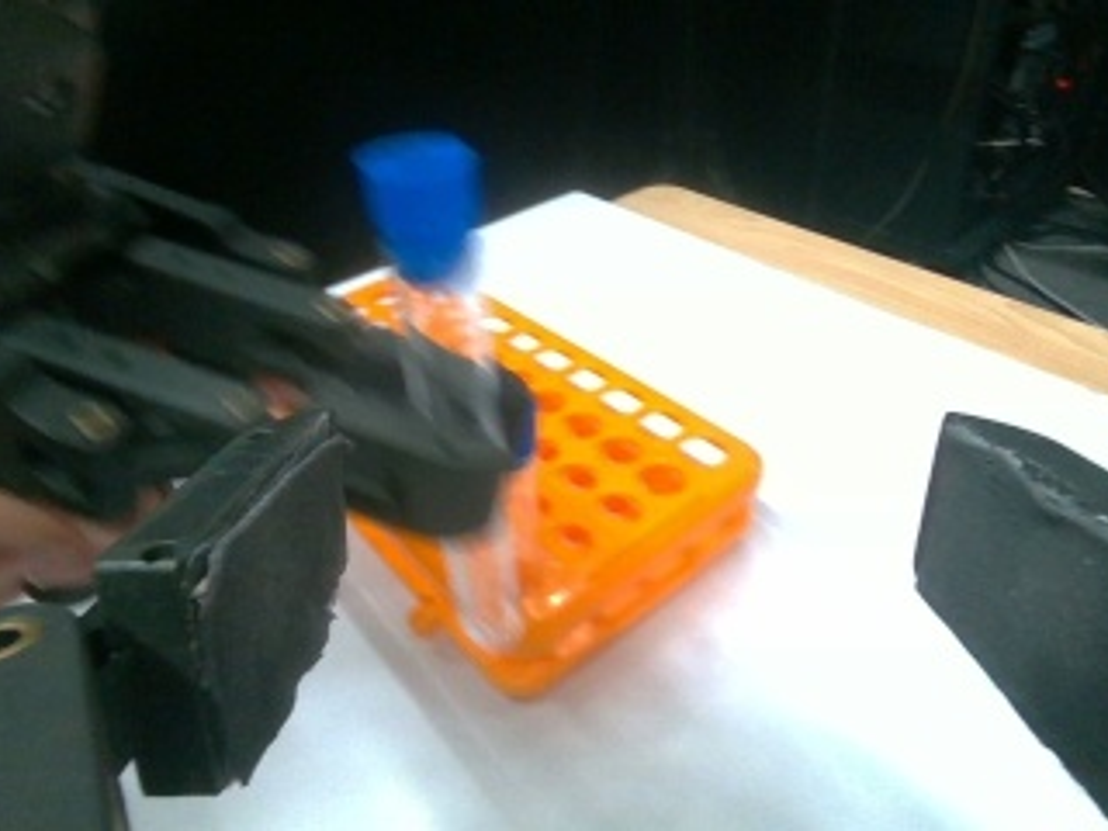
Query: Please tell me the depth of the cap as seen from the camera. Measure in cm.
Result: 11 cm
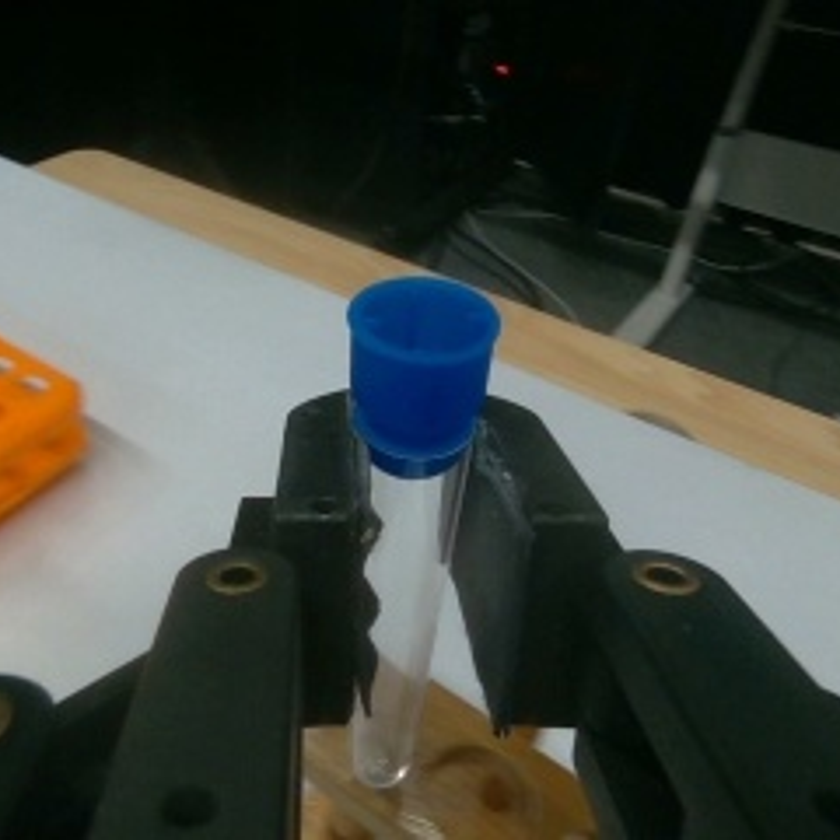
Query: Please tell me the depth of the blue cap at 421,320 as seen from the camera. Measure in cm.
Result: 7 cm
